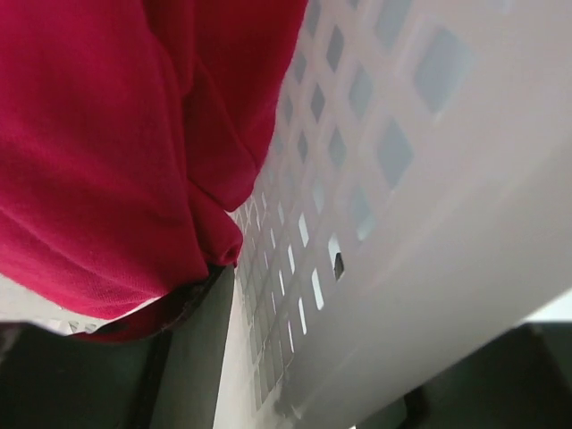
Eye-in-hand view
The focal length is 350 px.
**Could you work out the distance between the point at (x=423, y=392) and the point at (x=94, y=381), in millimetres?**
Approximately 54 mm.

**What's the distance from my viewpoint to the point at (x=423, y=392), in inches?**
I'd estimate 2.4 in.

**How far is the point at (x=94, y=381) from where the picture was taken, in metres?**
The depth is 0.049 m.

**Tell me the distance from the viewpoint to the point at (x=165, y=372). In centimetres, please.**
Around 6.7 cm.

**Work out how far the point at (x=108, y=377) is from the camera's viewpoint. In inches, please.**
It's 2.1 in away.

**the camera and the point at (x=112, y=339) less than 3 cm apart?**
No

